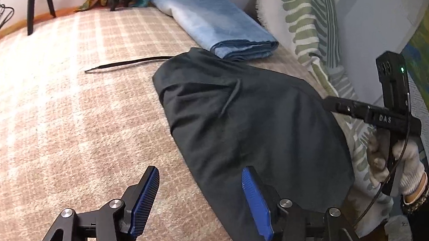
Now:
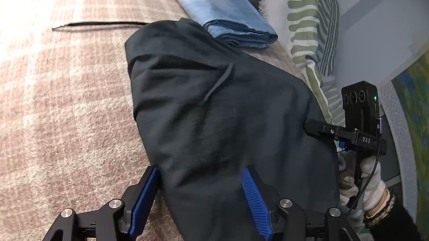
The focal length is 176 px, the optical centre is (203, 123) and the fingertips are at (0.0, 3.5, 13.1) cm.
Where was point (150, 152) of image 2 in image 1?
[186, 158]
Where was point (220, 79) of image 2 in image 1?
[232, 94]
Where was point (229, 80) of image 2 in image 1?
[239, 93]
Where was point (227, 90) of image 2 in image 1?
[238, 101]
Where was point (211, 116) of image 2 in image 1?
[228, 124]
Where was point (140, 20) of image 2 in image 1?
[157, 54]
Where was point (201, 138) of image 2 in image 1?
[223, 141]
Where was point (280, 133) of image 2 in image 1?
[290, 130]
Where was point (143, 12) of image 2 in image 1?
[157, 46]
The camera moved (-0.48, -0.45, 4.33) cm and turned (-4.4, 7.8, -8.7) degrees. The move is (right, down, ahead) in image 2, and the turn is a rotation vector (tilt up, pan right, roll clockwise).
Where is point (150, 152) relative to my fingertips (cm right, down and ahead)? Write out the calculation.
Same point in image 1: (186, 158)
Lens distortion: small
Without the rotation = (186, 158) rotated by (4.4, -7.8, 8.7) degrees = (158, 140)
Shift in y = 140 − 152 = -12 px
Pixels from centre = 140 − 123 = 17 px
Depth = (focal length × move down − pixels from centre × move ahead) ÷ shift = (176 × (-0.45) − 17 × 4.33) ÷ (-12) = (-79.2 − 73.61) ÷ (-12) = -152.81 ÷ (-12) = 12.7 cm
Right of the camera ≈ -4.0 cm
Down from the camera ≈ 2.2 cm
From the fingertips = (right, down, depth) − fingertips = (-4.0, 2.2, 12.7) − (0.0, 3.5, 13.1) = (-4.0, -1.3, -0.4) cm
Would closing now pinch that exact spot? maybe
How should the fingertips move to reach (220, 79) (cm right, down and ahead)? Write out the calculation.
Same point in image 1: (232, 94)
Lens distortion: small
Without the rotation = (232, 94) rotated by (4.4, -7.8, 8.7) degrees = (213, 83)
Shift in x = 213 − 220 = -7 px, too small to triangulate
Depth ≈ 17.5 cm
Right of the camera ≈ 1.8 cm
Down from the camera ≈ -4.5 cm
From the fingertips = (right, down, depth) − fingertips = (1.8, -4.5, 17.5) − (0.0, 3.5, 13.1) = (1.8, -8.0, 4.4) cm
Would closing now pinch that exact spot? no
